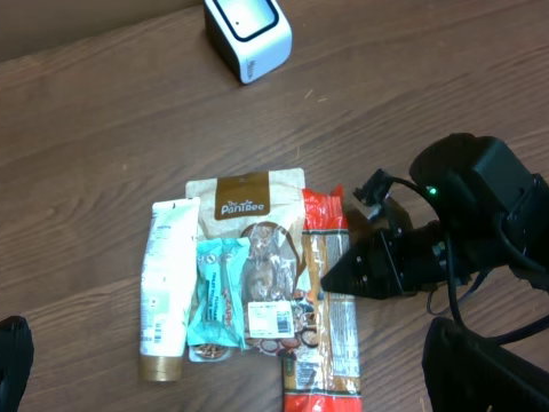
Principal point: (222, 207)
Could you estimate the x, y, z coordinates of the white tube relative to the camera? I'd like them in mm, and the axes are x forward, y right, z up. (447, -64, -74)
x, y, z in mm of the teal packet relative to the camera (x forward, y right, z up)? (422, -6, -131)
